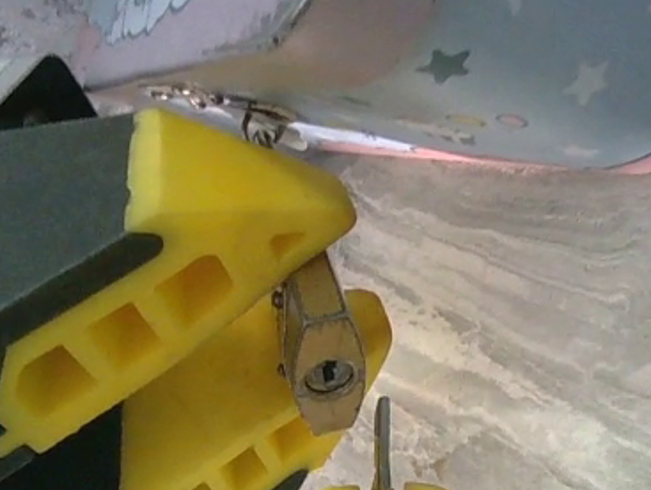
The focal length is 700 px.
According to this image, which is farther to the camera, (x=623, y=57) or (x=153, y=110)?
(x=153, y=110)

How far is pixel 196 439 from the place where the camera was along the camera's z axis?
12.9 centimetres

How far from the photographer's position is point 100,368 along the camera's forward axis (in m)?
0.104

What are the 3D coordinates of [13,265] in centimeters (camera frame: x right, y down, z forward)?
(-4.4, 0.3, 9.9)

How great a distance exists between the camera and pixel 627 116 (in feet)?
0.340

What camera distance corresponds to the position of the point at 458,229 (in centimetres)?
16.1

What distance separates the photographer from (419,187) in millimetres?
177

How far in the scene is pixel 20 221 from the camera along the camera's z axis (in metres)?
0.107

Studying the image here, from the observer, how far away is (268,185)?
114 millimetres

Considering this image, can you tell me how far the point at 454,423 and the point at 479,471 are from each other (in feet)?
0.041

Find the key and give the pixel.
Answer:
(380, 451)

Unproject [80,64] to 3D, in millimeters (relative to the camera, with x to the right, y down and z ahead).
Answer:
(-69, -51, 201)

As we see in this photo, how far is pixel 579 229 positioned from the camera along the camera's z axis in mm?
130

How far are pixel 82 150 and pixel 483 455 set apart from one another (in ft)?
0.317

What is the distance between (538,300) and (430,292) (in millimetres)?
35

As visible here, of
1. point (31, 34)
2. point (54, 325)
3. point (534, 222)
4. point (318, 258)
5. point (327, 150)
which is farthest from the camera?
point (31, 34)

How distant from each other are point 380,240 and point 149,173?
92mm

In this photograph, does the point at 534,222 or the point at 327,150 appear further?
the point at 327,150
